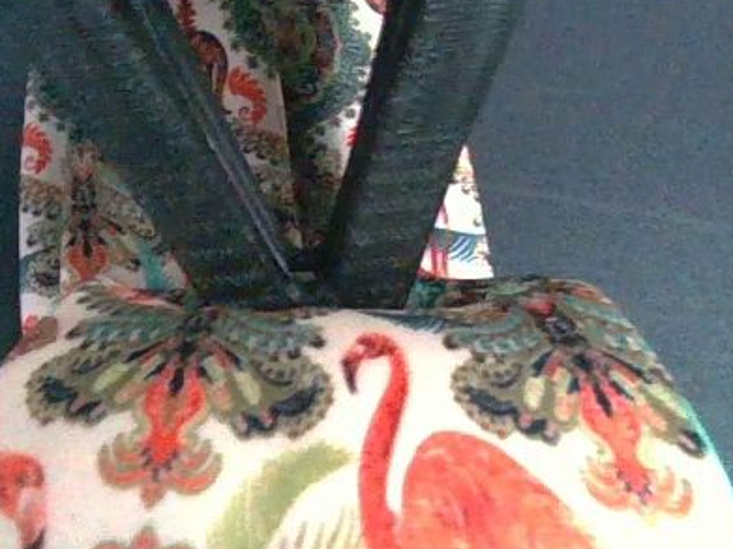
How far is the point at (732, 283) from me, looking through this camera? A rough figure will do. 12 centimetres, roughly.
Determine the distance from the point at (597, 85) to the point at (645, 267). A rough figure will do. Looks like 4 centimetres.
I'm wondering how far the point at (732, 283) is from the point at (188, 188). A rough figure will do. I'd say 9 centimetres.
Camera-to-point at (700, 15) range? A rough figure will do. Close to 15 centimetres.
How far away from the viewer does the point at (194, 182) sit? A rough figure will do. Depth: 7 centimetres.
